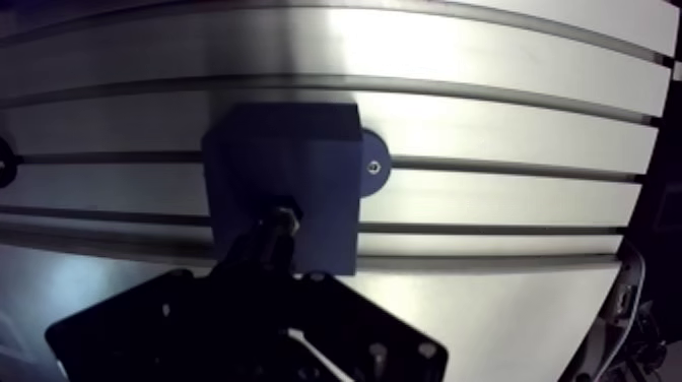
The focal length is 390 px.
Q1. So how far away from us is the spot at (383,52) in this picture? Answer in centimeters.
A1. The spot at (383,52) sits about 21.5 cm away.

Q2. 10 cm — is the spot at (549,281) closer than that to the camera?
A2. no

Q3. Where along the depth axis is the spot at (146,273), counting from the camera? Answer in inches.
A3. 11.0 in.

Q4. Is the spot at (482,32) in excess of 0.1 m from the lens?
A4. yes

